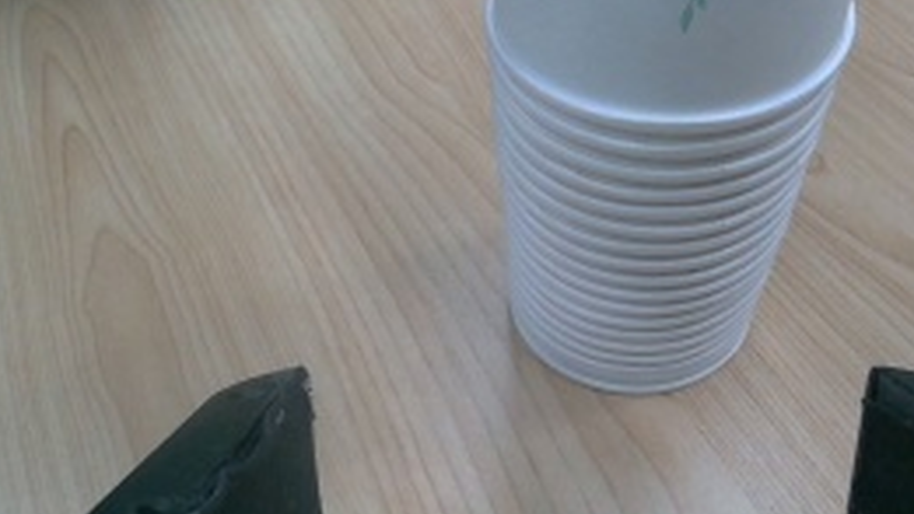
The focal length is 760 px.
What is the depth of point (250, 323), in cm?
23.1
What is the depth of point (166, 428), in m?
0.21
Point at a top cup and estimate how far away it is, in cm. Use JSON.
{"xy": [677, 36], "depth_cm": 12.2}
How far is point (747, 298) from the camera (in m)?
0.20
